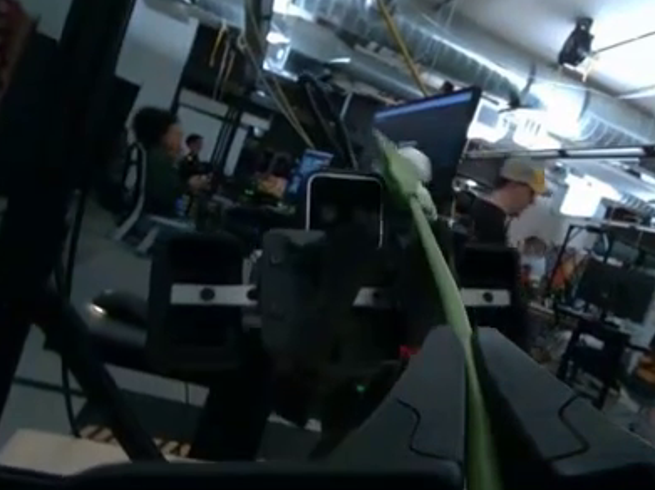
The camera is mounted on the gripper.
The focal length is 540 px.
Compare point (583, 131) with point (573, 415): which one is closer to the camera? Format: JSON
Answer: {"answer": "point (573, 415)"}
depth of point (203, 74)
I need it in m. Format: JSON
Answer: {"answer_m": 5.08}
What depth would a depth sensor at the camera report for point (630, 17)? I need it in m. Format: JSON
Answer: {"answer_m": 3.43}
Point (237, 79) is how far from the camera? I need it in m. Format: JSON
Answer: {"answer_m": 5.05}
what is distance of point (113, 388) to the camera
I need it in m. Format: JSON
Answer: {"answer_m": 0.53}
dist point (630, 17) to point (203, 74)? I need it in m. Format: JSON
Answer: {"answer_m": 3.54}
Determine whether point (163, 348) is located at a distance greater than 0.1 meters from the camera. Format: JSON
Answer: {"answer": true}
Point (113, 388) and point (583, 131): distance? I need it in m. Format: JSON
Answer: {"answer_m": 4.83}
